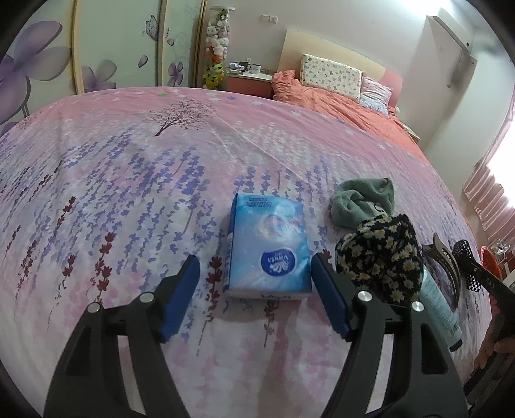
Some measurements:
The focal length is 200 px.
The blue tissue pack measures 2.0 in across.
The depth of the pink flowered sheet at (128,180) is 6.3 in.
Between the black floral scrunchie and the green sock, the nearer to the camera turns out to be the black floral scrunchie.
